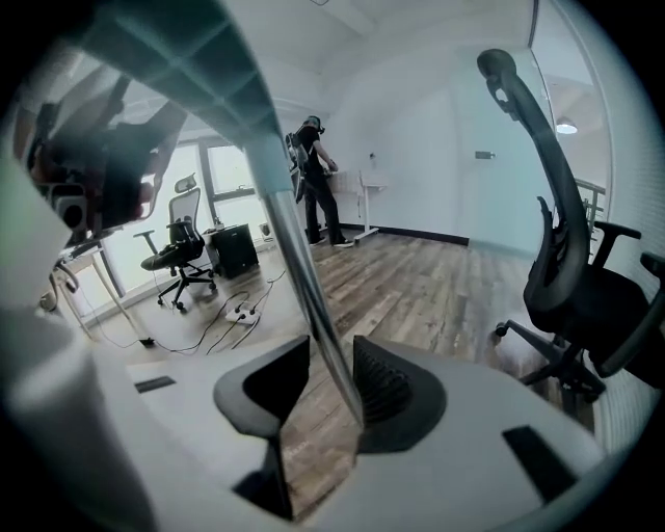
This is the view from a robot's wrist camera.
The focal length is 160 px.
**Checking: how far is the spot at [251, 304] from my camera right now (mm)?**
1061 millimeters

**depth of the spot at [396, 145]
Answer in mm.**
1666 millimeters

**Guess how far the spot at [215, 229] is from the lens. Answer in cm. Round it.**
142 centimeters

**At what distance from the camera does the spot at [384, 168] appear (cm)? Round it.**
191 centimeters

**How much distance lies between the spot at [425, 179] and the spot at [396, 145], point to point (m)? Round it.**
0.58 meters

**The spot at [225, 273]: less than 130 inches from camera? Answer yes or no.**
yes

